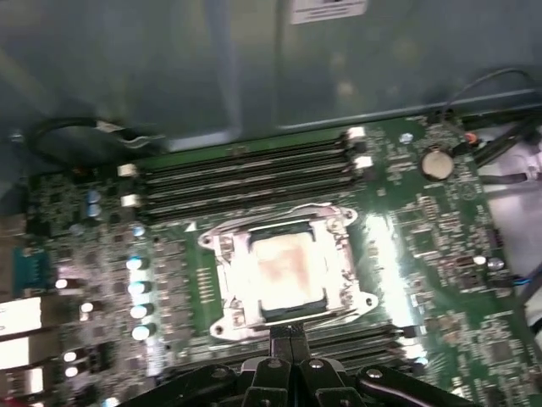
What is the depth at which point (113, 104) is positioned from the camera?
0.560ft

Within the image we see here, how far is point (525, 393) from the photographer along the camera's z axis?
0.201 m

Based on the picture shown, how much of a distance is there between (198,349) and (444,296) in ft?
0.515

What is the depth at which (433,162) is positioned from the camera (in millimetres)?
225

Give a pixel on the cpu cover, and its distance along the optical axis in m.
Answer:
(343,255), 0.211 m

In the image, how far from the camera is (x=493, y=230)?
21.9cm

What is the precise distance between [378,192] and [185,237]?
0.432 feet

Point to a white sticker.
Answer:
[329,9]

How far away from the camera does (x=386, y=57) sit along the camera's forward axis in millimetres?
168

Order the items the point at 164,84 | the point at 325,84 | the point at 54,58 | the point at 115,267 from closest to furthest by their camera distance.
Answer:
the point at 54,58
the point at 164,84
the point at 325,84
the point at 115,267

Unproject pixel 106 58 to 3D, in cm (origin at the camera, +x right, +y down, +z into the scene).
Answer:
(-6.7, -6.1, 13.7)

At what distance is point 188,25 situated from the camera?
0.127 metres

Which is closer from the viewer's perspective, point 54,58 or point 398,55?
point 54,58

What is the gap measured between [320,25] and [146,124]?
11.2 cm

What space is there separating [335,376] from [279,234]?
117mm

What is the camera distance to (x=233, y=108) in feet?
0.632

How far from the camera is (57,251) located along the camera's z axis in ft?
0.699

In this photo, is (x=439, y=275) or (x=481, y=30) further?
(x=439, y=275)

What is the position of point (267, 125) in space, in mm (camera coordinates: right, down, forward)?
(-1, -53, 219)
